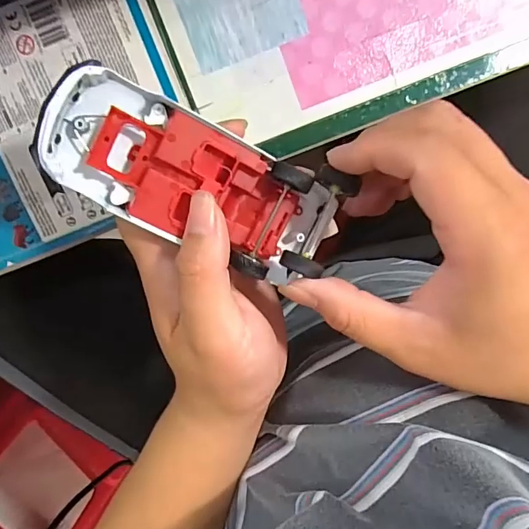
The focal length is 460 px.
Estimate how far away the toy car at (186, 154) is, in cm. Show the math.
Opposite edges: (40, 109), (327, 237)
Physical size ≈ 13.9 cm
Size in the image = sqrt((327 - 40)^2 + (237 - 109)^2) = 314 px
Depth = focal length * physical size / size in the image = 460 * 13.9 / 314 = 20.4 cm
